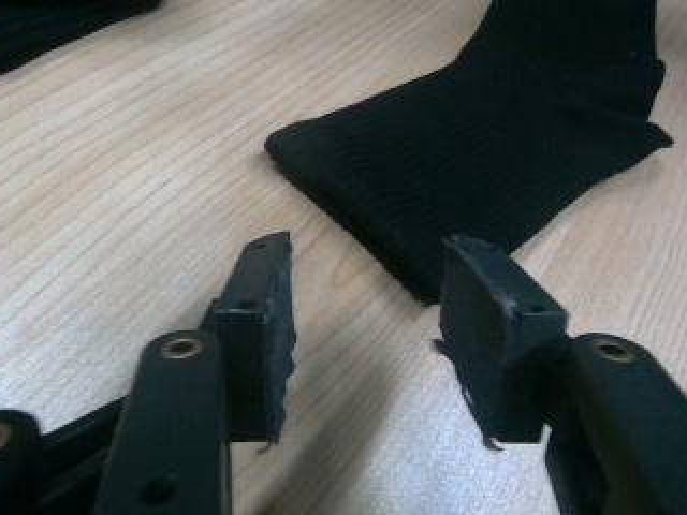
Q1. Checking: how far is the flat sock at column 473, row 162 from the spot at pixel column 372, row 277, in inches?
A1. 2.3 inches.

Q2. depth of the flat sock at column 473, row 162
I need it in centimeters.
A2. 16.1 centimeters.

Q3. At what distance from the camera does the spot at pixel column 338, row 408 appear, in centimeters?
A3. 11.3 centimeters.

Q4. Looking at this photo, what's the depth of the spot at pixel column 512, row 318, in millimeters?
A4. 73 millimeters.

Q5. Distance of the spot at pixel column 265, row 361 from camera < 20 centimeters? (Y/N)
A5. Y.

